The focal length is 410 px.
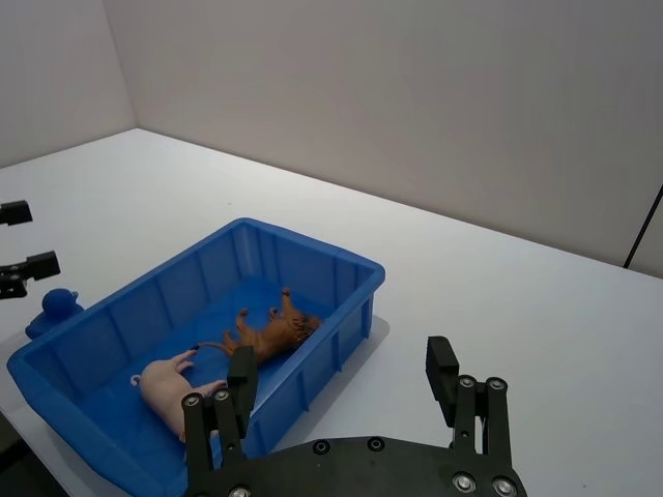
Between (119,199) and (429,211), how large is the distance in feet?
1.562

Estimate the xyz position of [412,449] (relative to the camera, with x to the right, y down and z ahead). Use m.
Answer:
(0.023, 0.055, 0.110)

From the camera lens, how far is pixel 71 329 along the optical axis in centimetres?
30.9

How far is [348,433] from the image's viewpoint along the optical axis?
30.7cm

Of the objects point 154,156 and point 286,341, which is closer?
point 286,341

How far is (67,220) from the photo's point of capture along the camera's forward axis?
0.589 meters

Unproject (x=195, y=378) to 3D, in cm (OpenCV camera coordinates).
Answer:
(-11.5, 11.1, 34.8)

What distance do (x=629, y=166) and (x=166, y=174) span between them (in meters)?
0.664

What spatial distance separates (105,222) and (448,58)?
50.6 centimetres

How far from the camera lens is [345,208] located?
594 millimetres

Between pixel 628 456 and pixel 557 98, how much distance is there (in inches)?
13.34

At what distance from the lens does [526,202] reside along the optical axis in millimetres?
499

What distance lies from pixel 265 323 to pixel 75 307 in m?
0.186

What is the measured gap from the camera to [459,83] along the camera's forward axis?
480 mm

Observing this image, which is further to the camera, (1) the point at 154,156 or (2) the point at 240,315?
(1) the point at 154,156

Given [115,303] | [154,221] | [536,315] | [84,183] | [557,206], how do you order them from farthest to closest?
[84,183] > [154,221] > [557,206] > [536,315] > [115,303]

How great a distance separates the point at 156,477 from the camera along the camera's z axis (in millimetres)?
281

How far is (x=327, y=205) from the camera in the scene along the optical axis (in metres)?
0.604

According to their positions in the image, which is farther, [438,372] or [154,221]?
[154,221]

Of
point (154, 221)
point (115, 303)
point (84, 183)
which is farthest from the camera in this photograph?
point (84, 183)

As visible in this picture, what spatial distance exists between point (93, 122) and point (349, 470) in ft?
3.126

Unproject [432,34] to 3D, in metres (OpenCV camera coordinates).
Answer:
(0.120, -0.250, 0.471)

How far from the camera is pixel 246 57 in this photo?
0.649m
